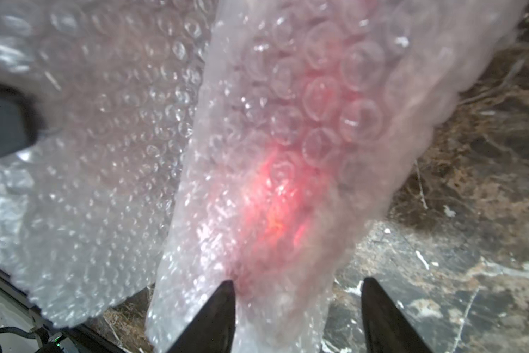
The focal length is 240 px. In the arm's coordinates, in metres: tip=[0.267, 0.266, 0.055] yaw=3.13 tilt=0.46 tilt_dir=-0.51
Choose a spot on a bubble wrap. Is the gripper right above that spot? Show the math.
Bubble wrap: pixel (86, 23)
Where the gripper would land: (331, 232)
Gap right in the picture ≈ -0.069 m
Gap up in the picture ≈ 0.092 m
Picture right, in the arm's axes = (cos(yaw), sin(yaw)) = (cos(3.13), sin(3.13)) = (-1.000, 0.012)
Picture up, in the arm's axes = (-sin(yaw), cos(yaw)) = (-0.012, -1.000)
Move = gap right × picture right + gap up × picture up = -0.069 × (-1.000, 0.012) + 0.092 × (-0.012, -1.000) = (0.068, -0.093) m
New position = tip + move = (0.267, 0.266) + (0.068, -0.093) = (0.335, 0.173) m
Distance to move = √(0.068² + (-0.093)²) = 0.115 m
Lined up (within 0.02 m)? 0.115 ≥ 0.02, so no
